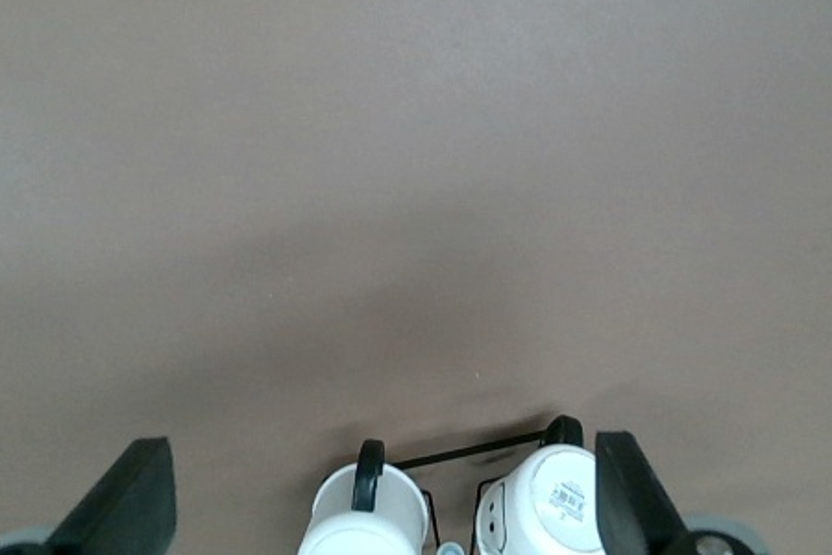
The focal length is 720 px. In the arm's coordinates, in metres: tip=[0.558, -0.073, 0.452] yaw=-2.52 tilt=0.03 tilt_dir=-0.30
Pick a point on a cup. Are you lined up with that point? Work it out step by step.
Cup: at (368, 524)
Where the gripper would land: (425, 206)
Gap right in the picture ≈ -0.041 m
Gap up in the picture ≈ -0.205 m
Picture right, in the arm's axes = (cos(yaw), sin(yaw)) = (cos(-2.52), sin(-2.52)) = (-0.813, -0.582)
Picture up, in the arm's axes = (-sin(yaw), cos(yaw)) = (0.582, -0.813)
Move = gap right × picture right + gap up × picture up = -0.041 × (-0.813, -0.582) + (-0.205) × (0.582, -0.813) = (-0.086, 0.191) m
Target = tip + move = (0.558, -0.073) + (-0.086, 0.191) = (0.472, 0.118) m
Distance to move = √((-0.086)² + 0.191²) = 0.209 m
Lined up (within 0.02 m)? 0.209 ≥ 0.02, so no
